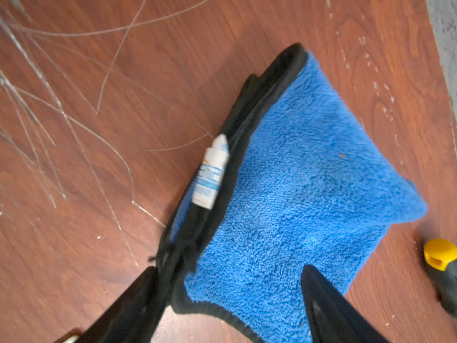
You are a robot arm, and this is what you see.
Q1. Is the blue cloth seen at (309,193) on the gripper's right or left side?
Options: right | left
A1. right

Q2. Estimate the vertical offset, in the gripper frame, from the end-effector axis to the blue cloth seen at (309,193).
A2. 13mm up

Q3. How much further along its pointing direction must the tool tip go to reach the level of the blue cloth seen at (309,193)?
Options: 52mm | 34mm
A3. 52mm

